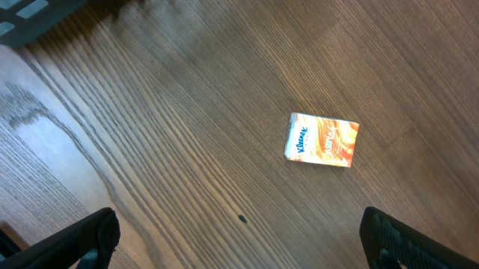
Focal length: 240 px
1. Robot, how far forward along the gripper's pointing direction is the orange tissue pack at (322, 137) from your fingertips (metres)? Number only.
0.16
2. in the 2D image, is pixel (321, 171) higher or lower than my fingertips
higher
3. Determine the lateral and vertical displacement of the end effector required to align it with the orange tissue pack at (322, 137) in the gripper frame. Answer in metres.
0.09 right; 0.05 down
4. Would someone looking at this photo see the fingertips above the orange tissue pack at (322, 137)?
no
